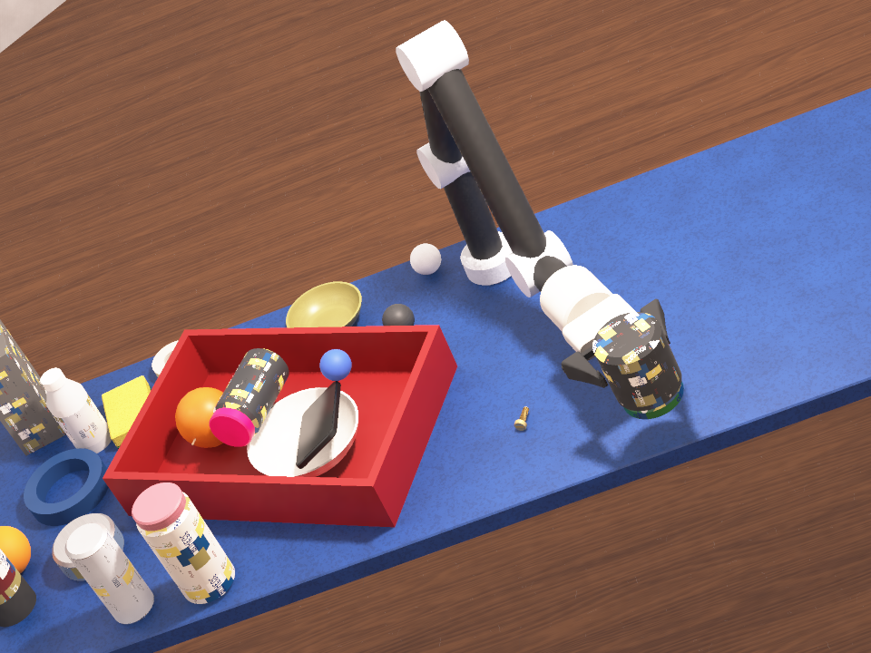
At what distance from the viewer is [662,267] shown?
205.1 centimetres

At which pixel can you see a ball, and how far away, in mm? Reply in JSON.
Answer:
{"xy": [425, 258], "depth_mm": 2165}

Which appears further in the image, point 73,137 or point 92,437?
point 73,137

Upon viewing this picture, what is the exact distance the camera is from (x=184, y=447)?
6.872ft

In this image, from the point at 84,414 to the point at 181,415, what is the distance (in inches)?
6.24

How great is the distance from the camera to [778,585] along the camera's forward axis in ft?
8.41

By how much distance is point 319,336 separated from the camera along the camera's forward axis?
2.06 meters

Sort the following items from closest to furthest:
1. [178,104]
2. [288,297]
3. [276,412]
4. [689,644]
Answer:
[276,412] → [689,644] → [288,297] → [178,104]

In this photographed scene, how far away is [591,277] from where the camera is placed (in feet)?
6.09

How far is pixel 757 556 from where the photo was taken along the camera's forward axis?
2617 millimetres

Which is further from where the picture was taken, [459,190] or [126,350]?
[126,350]

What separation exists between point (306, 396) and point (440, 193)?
5.386 feet

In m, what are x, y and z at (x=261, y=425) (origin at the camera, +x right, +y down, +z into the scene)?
(-0.220, 0.126, 2.022)

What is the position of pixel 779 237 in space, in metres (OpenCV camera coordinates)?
(0.435, -0.113, 2.021)

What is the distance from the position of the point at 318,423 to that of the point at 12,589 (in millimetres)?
423

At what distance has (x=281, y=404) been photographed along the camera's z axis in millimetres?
2035

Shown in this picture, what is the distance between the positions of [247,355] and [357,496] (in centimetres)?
28.3

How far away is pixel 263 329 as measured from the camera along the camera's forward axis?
2.10 metres
